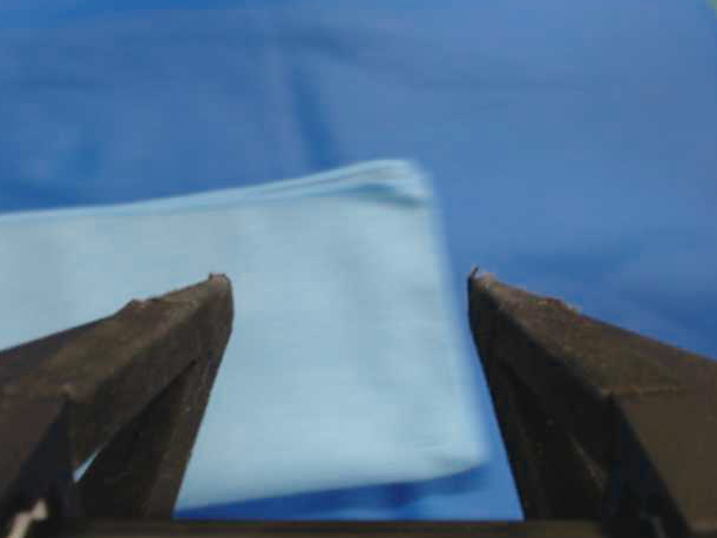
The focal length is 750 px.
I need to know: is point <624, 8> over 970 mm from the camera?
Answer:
no
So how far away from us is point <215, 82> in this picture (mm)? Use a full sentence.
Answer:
Along the camera's viewing axis, point <215, 82> is 376 mm out.
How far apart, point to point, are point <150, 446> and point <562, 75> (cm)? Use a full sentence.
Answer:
Taking depth into account, point <150, 446> and point <562, 75> are 31.6 cm apart.
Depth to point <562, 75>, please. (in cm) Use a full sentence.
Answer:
Point <562, 75> has a depth from the camera of 37.7 cm.
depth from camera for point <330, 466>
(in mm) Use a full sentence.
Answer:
Point <330, 466> appears at a camera distance of 291 mm.
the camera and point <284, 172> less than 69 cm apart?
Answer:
yes
